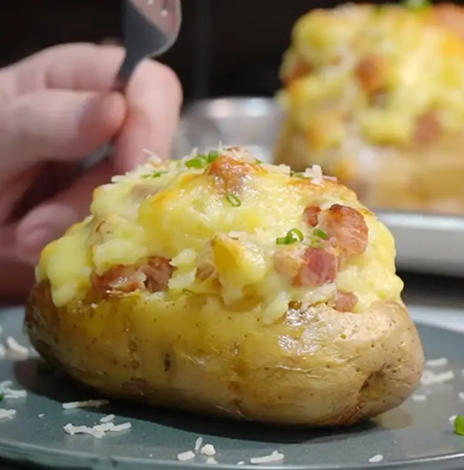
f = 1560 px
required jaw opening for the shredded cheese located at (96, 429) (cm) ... 0.4
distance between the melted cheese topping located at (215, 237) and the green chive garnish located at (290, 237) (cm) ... 2.1
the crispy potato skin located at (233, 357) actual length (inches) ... 4.3
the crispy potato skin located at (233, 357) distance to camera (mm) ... 430
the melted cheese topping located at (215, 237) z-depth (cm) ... 43.1
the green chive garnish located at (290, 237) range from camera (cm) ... 43.4
